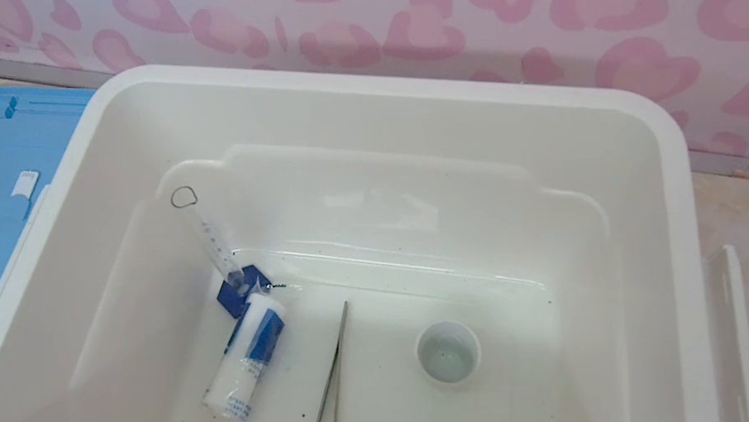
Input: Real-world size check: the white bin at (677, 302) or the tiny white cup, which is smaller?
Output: tiny white cup
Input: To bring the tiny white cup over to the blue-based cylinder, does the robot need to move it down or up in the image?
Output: up
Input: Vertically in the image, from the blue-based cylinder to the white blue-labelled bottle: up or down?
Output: down
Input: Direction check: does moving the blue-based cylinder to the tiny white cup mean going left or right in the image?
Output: right
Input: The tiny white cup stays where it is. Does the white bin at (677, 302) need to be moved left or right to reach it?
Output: left
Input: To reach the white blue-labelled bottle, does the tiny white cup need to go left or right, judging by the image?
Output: left
